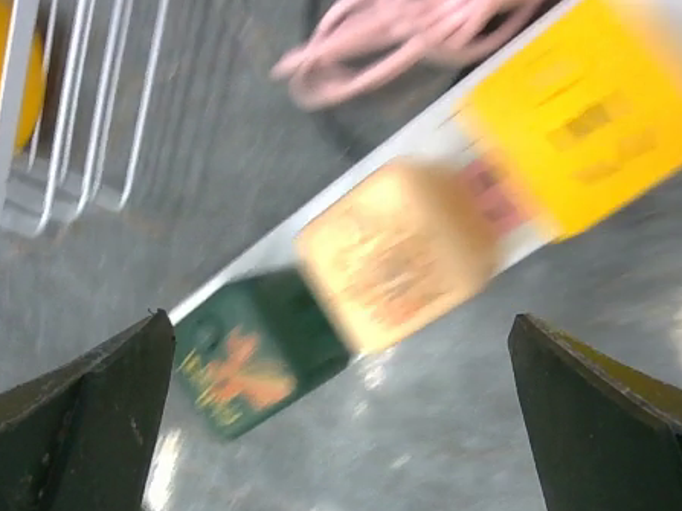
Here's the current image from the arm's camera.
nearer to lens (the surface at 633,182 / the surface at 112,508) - The surface at 112,508.
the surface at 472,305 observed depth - 11.6 inches.
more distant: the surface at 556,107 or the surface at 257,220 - The surface at 257,220.
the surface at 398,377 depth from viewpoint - 12.4 inches.
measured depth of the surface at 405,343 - 12.3 inches.
